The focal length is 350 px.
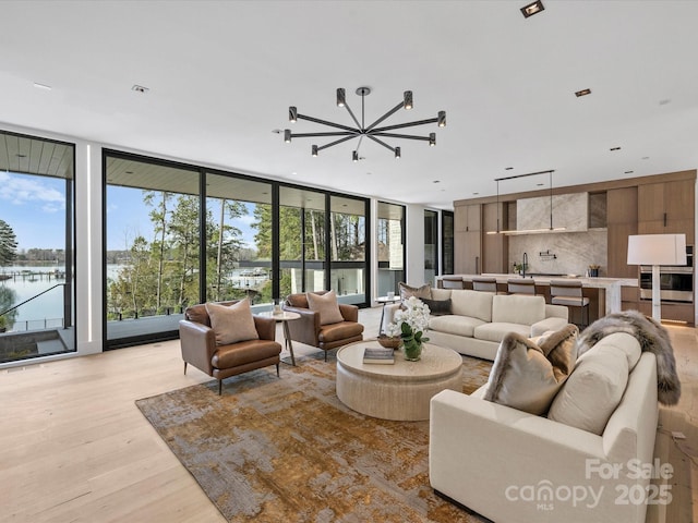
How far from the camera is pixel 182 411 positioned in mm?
3084

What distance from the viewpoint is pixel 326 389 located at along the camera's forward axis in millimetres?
3535

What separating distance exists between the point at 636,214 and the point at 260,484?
859 centimetres

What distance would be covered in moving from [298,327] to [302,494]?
275cm

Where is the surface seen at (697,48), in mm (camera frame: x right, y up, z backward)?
(2666, 1632, -2713)

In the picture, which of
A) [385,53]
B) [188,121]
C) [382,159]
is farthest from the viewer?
[382,159]

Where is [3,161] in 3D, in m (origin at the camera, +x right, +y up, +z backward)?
(-4.34, 1.25, -4.45)

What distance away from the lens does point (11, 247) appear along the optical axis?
176 inches

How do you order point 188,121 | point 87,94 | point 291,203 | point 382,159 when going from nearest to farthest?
point 87,94 → point 188,121 → point 382,159 → point 291,203

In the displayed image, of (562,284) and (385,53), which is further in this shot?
(562,284)

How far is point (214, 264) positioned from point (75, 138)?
8.54 ft

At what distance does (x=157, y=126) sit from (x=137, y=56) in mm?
1663

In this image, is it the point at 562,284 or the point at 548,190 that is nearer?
the point at 562,284

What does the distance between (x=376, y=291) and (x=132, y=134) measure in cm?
657

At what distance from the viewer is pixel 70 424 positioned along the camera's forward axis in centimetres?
286

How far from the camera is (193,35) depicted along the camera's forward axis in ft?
8.36

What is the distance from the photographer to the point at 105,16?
7.71ft

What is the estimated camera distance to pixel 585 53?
2.78 metres

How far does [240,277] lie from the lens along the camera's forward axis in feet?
22.0

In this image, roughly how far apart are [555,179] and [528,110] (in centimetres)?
411

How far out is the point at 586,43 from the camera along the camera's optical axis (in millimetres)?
2645

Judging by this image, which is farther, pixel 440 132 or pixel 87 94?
pixel 440 132

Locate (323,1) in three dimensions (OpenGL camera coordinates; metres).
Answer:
(-0.16, 1.63, -2.22)
